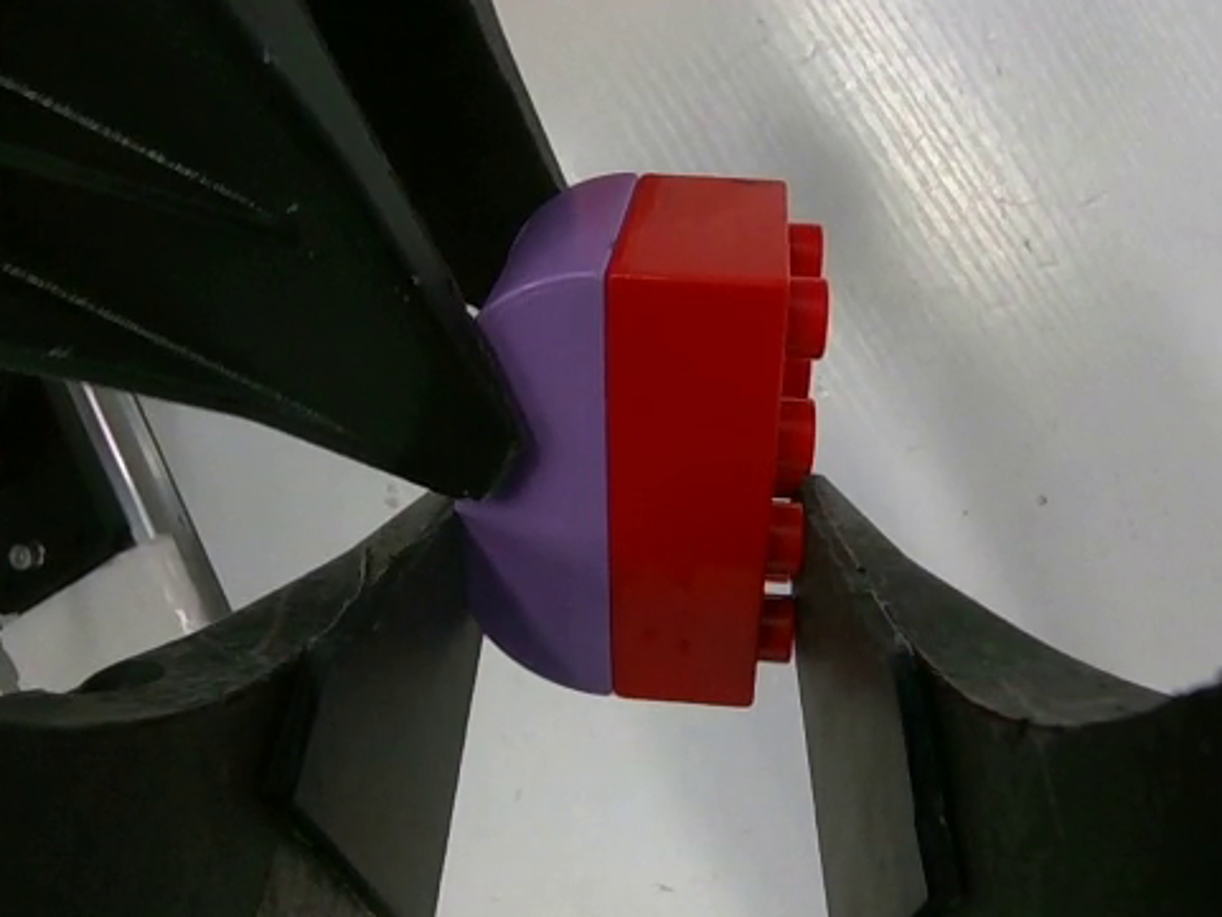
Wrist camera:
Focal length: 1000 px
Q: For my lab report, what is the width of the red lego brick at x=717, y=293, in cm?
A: Around 2.4 centimeters, I'd say.
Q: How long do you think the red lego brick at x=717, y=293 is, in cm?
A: Estimated 6.7 centimeters.
